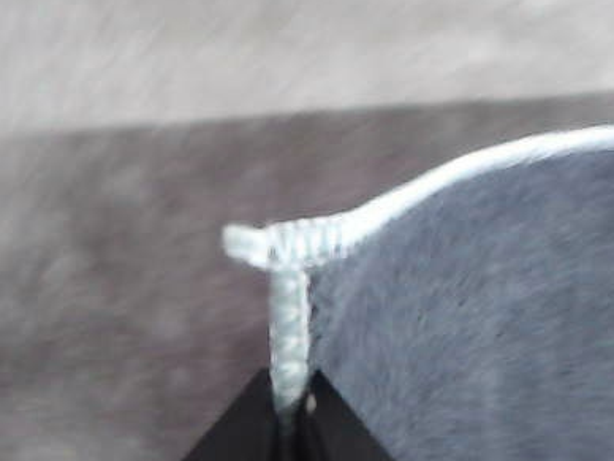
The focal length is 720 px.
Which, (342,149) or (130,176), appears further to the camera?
(342,149)

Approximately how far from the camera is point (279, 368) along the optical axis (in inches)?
4.31

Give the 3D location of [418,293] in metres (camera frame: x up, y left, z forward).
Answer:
(-0.016, -0.028, 0.179)

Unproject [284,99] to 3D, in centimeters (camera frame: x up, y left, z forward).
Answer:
(3.3, 0.6, 18.0)

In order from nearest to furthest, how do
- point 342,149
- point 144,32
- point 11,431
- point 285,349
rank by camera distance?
1. point 285,349
2. point 11,431
3. point 144,32
4. point 342,149

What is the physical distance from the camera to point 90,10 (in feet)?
0.518

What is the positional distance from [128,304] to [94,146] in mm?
35

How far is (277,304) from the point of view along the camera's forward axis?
0.105m

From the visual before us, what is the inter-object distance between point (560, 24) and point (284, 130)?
11.7 cm

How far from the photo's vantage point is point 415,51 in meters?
0.206

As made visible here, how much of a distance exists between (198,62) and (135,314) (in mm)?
61

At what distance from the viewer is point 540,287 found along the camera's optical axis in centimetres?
19.9

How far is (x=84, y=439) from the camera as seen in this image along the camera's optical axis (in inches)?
5.66

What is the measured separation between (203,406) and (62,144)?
6.4 centimetres

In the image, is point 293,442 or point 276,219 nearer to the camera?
point 293,442

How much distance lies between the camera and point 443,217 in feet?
0.578

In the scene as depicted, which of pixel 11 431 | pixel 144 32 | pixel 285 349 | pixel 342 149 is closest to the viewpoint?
pixel 285 349

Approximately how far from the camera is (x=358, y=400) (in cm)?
17.0

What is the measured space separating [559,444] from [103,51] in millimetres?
159

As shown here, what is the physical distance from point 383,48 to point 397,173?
0.117ft

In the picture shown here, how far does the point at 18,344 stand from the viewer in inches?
5.52

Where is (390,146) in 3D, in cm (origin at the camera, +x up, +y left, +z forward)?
(2.3, -2.3, 19.6)

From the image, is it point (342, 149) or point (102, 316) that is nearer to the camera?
point (102, 316)
